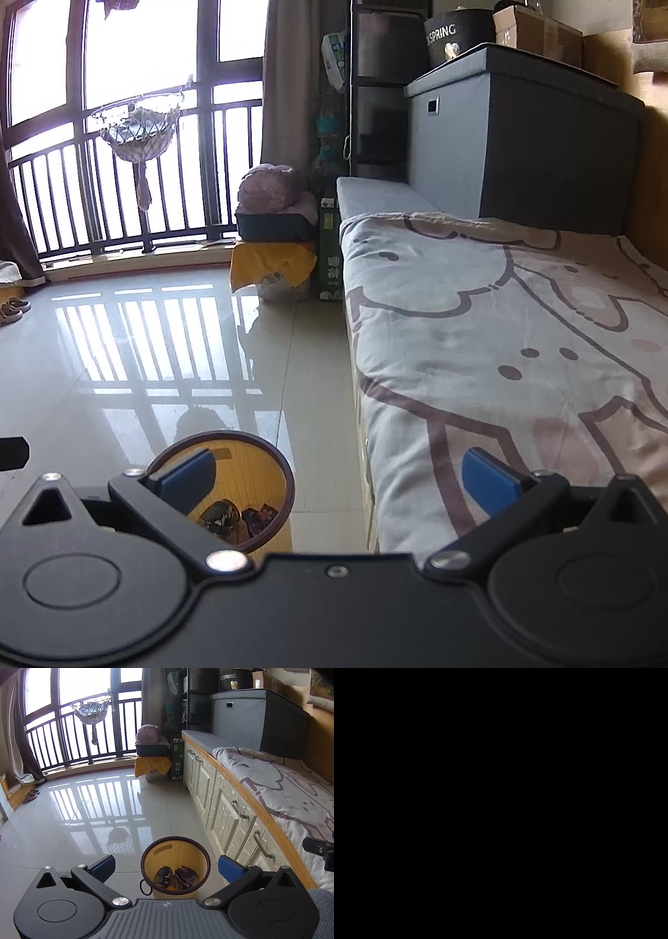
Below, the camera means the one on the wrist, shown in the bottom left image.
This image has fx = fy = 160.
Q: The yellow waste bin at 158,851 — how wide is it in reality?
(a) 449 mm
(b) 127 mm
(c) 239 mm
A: c
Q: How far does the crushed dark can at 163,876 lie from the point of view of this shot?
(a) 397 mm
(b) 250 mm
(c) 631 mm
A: c
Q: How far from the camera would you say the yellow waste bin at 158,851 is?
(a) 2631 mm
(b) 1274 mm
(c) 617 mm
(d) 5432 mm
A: c
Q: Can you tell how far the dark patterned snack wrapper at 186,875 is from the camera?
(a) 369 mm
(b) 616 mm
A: b
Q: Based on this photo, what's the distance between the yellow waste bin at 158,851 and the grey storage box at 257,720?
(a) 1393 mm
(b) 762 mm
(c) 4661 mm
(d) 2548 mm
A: b
